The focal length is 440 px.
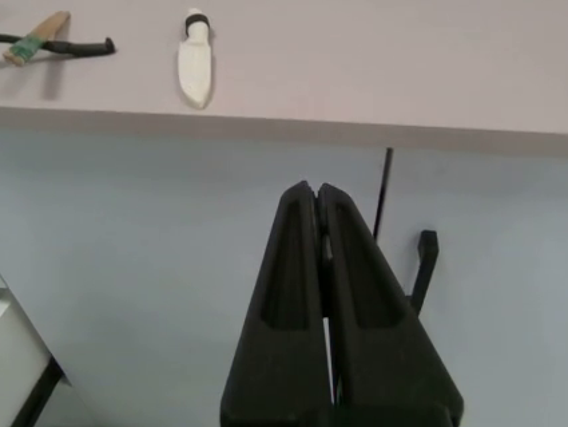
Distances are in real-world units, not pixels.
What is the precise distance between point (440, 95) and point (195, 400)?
0.51 meters

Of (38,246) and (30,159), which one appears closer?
(30,159)

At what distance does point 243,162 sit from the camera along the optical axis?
0.33 metres

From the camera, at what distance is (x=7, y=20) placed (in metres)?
0.46

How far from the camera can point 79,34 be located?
421mm

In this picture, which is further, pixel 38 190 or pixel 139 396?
pixel 139 396

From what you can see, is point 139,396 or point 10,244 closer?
point 10,244

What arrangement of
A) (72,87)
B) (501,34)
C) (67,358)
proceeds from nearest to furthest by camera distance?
(72,87) → (501,34) → (67,358)

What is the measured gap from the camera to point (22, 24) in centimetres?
45.1

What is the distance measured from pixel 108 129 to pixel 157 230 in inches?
4.49

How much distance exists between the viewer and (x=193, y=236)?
0.39 meters

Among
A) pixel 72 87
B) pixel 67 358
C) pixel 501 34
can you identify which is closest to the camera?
pixel 72 87

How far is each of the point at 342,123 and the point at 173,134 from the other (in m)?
0.12

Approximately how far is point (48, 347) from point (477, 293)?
51.4 cm

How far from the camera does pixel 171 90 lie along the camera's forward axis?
1.030ft

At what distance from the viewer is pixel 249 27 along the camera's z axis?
42.5 cm

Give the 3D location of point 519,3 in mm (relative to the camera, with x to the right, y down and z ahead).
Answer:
(270, -241, 490)

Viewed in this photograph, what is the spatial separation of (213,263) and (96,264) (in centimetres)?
12.0

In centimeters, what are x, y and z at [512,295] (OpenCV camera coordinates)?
(21.0, 7.6, 39.8)

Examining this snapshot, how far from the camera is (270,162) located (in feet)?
1.06

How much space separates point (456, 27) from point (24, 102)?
1.264 ft

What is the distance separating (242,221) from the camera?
369 mm

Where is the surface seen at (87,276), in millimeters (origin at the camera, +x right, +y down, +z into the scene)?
(-202, 65, 442)
